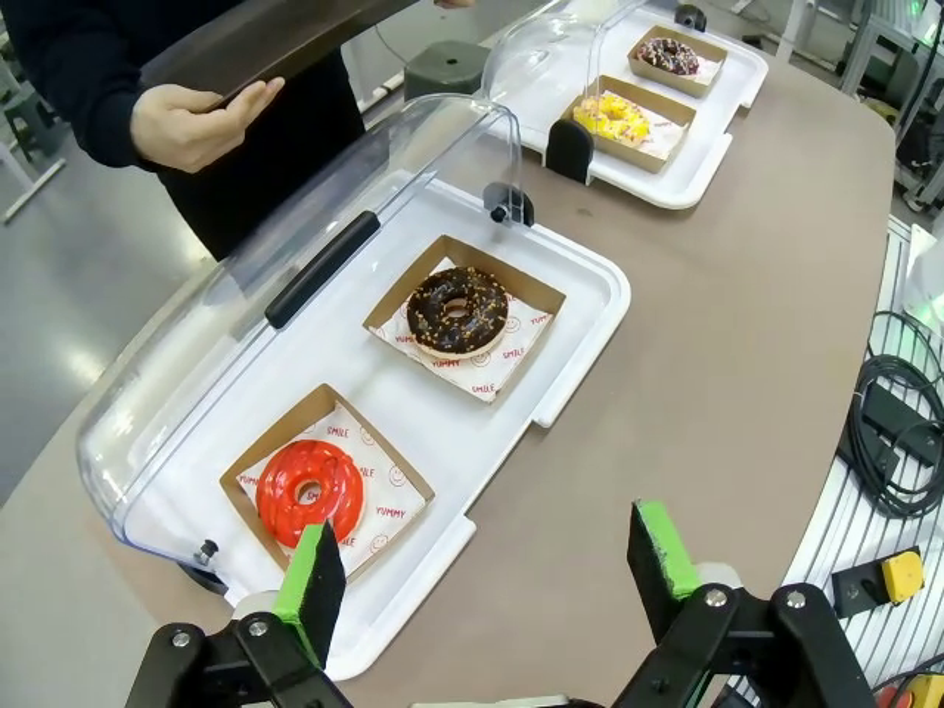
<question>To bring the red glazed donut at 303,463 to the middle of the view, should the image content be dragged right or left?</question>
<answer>right</answer>
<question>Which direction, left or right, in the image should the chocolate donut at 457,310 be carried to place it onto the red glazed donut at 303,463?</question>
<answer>left</answer>
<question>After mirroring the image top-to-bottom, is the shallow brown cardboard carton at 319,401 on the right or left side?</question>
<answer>left</answer>
